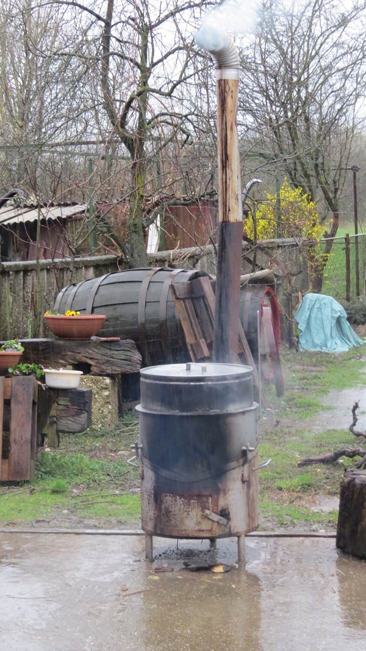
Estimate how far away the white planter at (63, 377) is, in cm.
641.4
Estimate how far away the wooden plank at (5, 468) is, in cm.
555.1
